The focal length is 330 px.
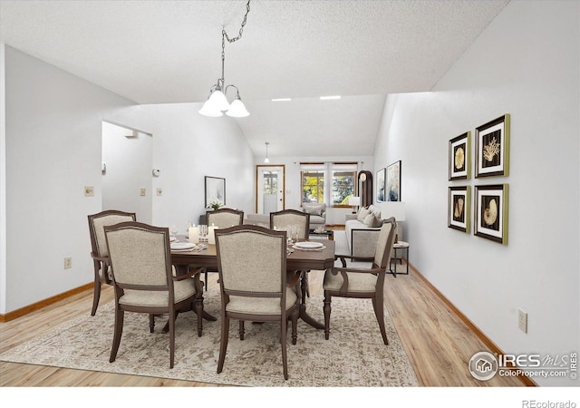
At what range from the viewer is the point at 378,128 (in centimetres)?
911

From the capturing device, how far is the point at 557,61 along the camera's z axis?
1.72m

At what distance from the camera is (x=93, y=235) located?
2.96m

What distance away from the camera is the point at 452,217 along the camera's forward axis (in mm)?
3160

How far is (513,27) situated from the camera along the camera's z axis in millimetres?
2154

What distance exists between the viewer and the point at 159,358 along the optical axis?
7.36ft

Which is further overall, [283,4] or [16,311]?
[16,311]

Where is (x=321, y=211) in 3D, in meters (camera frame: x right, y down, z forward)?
(0.93, 0.23, 9.70)

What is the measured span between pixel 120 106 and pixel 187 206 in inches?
95.1

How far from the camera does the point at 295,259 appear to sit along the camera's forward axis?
2252 millimetres

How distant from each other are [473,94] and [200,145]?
5447 millimetres

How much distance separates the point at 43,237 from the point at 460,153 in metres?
4.09

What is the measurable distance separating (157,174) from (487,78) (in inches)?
180

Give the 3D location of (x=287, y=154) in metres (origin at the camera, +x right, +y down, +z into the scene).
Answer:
(-0.08, -1.67, 11.09)

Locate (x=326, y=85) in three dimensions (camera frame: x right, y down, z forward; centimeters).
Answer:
(44, -141, 391)

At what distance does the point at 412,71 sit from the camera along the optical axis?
11.3 ft

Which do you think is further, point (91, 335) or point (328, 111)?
point (328, 111)

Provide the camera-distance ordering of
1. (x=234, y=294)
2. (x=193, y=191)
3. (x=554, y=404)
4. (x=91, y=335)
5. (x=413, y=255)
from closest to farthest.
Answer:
(x=554, y=404), (x=234, y=294), (x=91, y=335), (x=413, y=255), (x=193, y=191)

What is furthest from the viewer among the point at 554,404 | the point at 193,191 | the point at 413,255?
the point at 193,191

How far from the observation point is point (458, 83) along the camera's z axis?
311 centimetres

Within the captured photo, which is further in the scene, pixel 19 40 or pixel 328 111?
pixel 328 111

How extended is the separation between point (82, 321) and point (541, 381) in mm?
3383

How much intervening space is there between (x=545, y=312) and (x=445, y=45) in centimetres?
224
